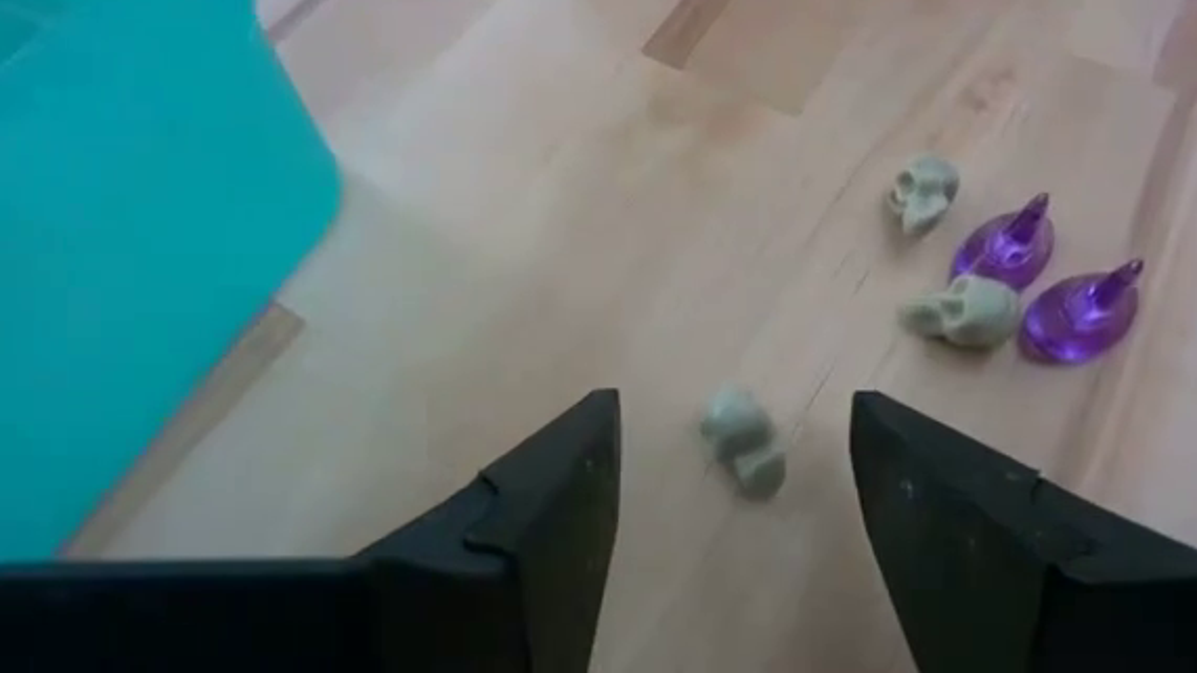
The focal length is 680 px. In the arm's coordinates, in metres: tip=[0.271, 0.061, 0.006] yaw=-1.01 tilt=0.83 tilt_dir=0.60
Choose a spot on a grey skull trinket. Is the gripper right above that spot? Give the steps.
Grey skull trinket: at (743, 441)
Where the gripper would land: (737, 447)
Offset right in the image ≈ 0.001 m
Offset up in the image ≈ 0.000 m
Image right, in the arm's axes = (cos(yaw), sin(yaw)) = (cos(-1.01), sin(-1.01)) = (0.532, -0.847)
Image up, in the arm's axes = (-sin(yaw), cos(yaw)) = (0.847, 0.532)
Move = offset right × image right + offset up × image up = 0.001 × (0.532, -0.847) + 0.000 × (0.847, 0.532) = (0.001, -0.001) m
Goal = tip + move = (0.271, 0.061) + (0.001, -0.001) = (0.272, 0.060) m
Length of the move = √(0.001² + (-0.001)²) = 0.001 m
Lined up (within 0.02 m)? 0.001 < 0.02, so yes
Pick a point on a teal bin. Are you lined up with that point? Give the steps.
Teal bin: at (126, 191)
Where the gripper would land: (737, 447)
Offset right in the image ≈ -0.095 m
Offset up in the image ≈ 0.030 m
Image right, in the arm's axes = (cos(yaw), sin(yaw)) = (cos(-1.01), sin(-1.01)) = (0.532, -0.847)
Image up, in the arm's axes = (-sin(yaw), cos(yaw)) = (0.847, 0.532)
Move = offset right × image right + offset up × image up = -0.095 × (0.532, -0.847) + 0.030 × (0.847, 0.532) = (-0.025, 0.096) m
Goal = tip + move = (0.271, 0.061) + (-0.025, 0.096) = (0.246, 0.157) m
Length of the move = √((-0.025)² + 0.096²) = 0.099 m
Lined up (within 0.02 m)? 0.099 ≥ 0.02, so no
